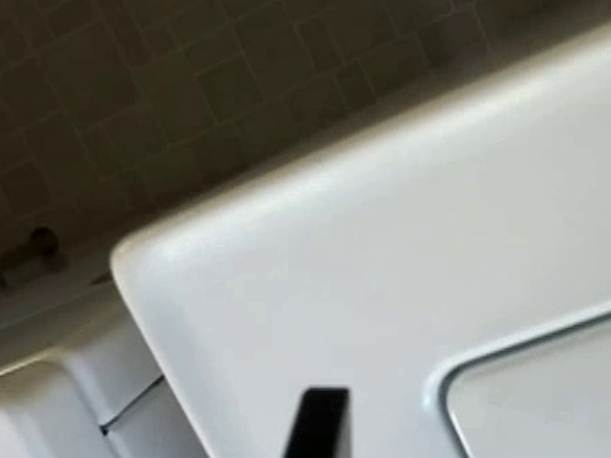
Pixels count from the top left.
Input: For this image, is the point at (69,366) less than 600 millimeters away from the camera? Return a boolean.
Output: true
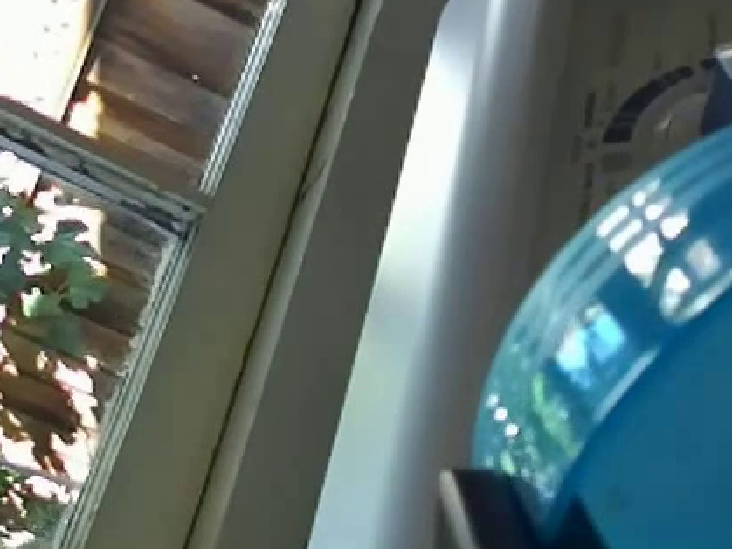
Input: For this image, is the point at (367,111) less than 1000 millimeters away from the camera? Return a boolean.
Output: true
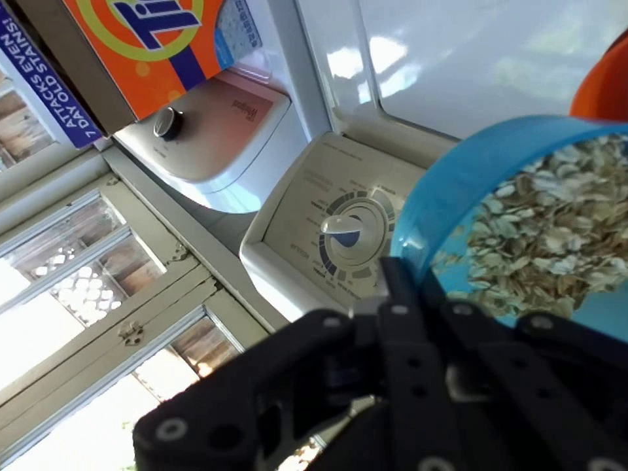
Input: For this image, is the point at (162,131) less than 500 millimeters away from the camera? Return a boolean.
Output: false
